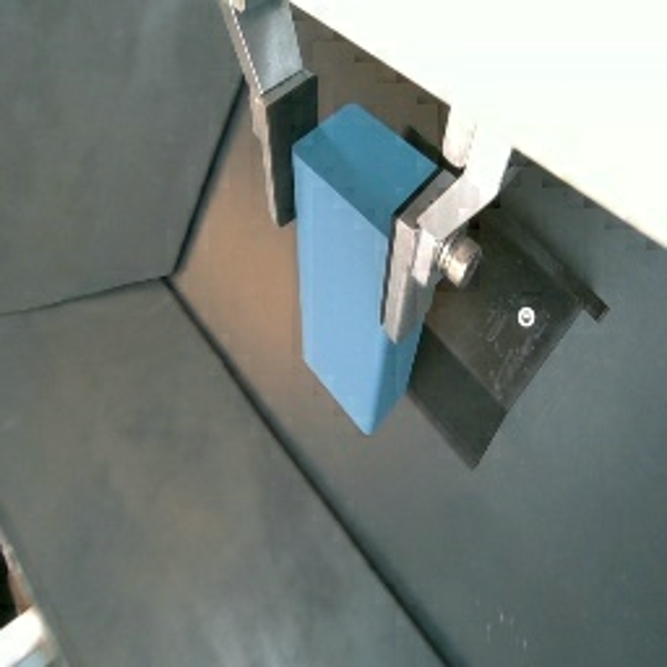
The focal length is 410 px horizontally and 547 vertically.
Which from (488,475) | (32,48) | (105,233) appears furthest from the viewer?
(105,233)

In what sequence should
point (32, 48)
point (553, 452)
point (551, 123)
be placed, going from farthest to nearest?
1. point (32, 48)
2. point (553, 452)
3. point (551, 123)

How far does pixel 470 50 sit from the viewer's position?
0.068 m

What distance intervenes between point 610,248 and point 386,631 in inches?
10.19

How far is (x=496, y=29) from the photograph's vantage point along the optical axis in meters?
0.064

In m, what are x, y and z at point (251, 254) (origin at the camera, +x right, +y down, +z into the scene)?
(-0.067, -0.054, 0.367)

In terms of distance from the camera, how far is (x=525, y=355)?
0.264 metres

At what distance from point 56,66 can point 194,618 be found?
34.7 cm

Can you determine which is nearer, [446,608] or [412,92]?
[412,92]

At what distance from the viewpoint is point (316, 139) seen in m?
0.136

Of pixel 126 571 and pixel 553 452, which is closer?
pixel 553 452

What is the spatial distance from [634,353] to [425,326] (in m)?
0.125

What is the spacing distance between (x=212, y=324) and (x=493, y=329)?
0.846ft

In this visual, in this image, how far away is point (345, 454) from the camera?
345 mm

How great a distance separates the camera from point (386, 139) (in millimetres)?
135

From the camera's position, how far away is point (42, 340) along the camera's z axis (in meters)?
0.394

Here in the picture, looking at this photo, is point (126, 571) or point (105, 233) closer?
point (126, 571)

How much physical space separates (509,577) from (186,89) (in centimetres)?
38.3

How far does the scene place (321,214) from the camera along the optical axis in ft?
0.453

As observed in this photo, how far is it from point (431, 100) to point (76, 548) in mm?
382

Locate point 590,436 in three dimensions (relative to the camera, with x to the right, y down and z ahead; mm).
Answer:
(169, 50, 258)

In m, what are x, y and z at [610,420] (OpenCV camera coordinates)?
(0.178, 0.041, 0.251)

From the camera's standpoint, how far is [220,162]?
14.66 inches
